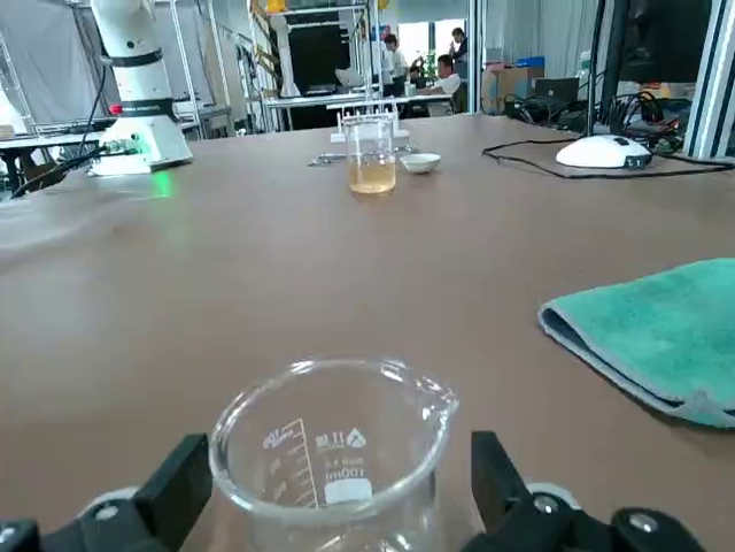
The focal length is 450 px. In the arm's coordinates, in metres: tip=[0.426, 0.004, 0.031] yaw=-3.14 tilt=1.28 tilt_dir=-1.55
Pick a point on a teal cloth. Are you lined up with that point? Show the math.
Teal cloth: pixel (657, 334)
Going straight down, the gripper lands at: (344, 434)
Offset right in the picture ~ 0.163 m
Offset up in the picture ~ 0.086 m
Picture right, in the arm's axes = (cos(yaw), sin(yaw)) = (cos(-3.14), sin(-3.14)) = (-1.000, -0.002)
Picture up, in the arm's axes = (-sin(yaw), cos(yaw)) = (0.002, -1.000)
Move = offset right * picture right + offset up * picture up = 0.163 * (-1.000, -0.002) + 0.086 * (0.002, -1.000) = (-0.163, -0.086) m
New position = tip + move = (0.426, 0.004) + (-0.163, -0.086) = (0.263, -0.082) m
Distance to move = sqrt((-0.163)**2 + (-0.086)**2) = 0.184 m
Lined up (within 0.02 m)? 0.184 >= 0.02, so no
